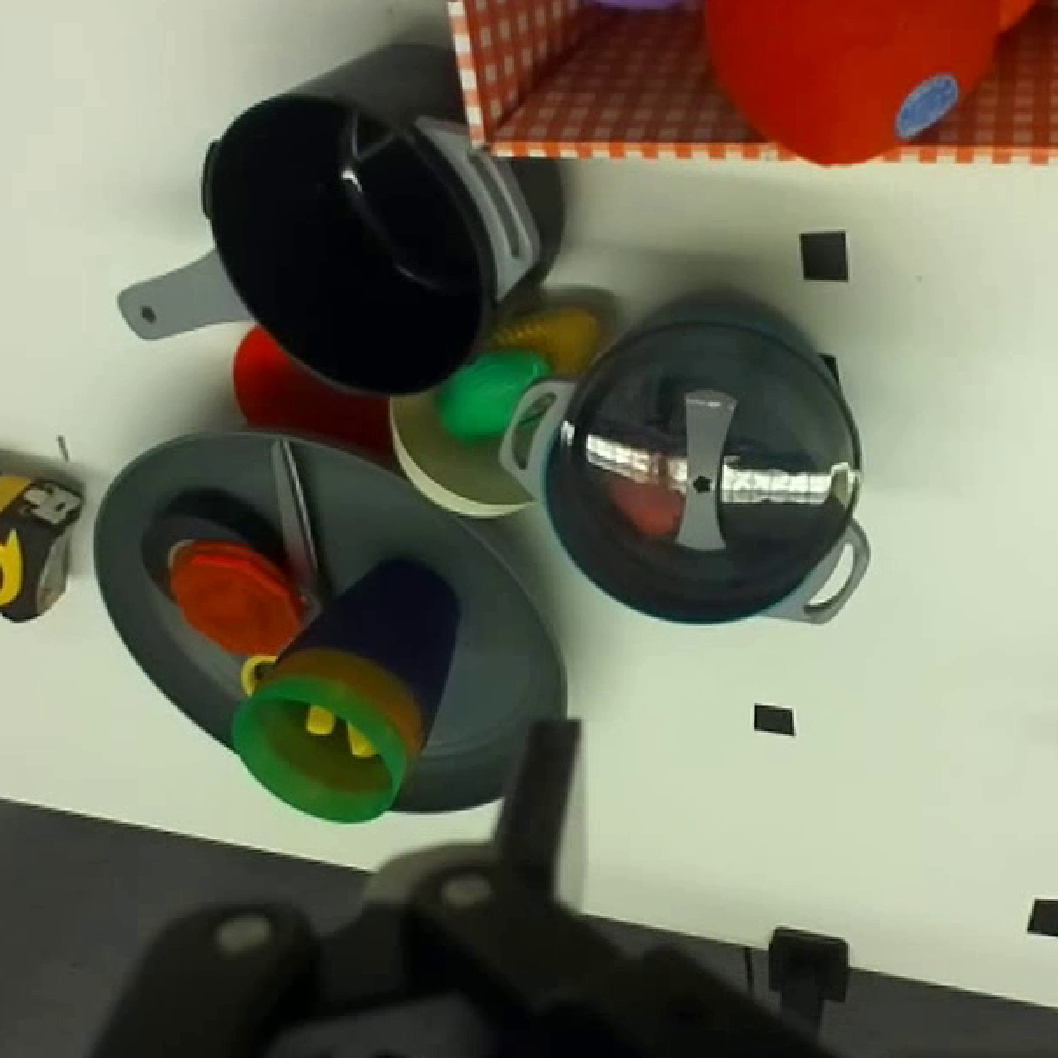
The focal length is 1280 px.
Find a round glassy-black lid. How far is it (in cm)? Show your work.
Location: (702, 474)
Endpoints: (600, 361), (810, 571)
Size in pixels = sqrt((810 - 600)^2 + (571 - 361)^2) = 297 px
Real size ≈ 11.3 cm
Distance = focal length * real size / size in pixels = 1280 * 11.3 / 297 = 48.7 cm
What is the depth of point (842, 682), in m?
0.642
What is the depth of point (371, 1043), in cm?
11.3
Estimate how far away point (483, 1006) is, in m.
0.105
